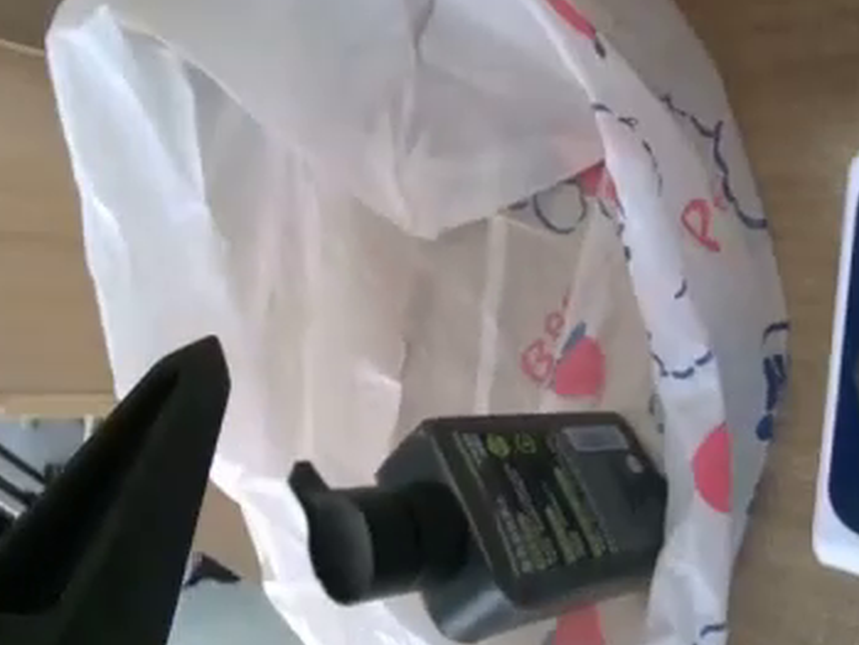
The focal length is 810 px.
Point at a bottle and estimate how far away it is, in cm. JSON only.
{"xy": [503, 523], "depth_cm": 23.3}
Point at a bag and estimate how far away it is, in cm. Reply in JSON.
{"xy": [419, 193], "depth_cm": 35.0}
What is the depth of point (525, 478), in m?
0.249
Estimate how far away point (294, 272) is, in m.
0.361
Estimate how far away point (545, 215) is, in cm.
33.3
